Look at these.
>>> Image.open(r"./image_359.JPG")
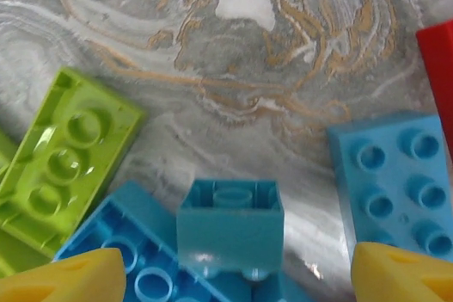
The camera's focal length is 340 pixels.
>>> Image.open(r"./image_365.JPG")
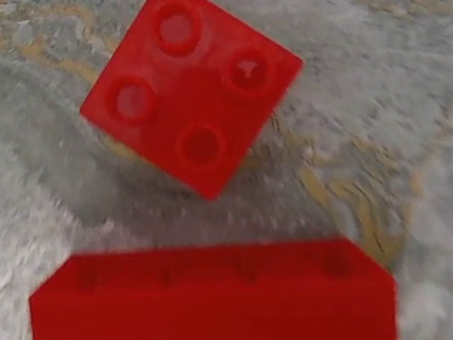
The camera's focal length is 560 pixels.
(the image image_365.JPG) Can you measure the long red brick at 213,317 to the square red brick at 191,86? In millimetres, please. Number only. 42
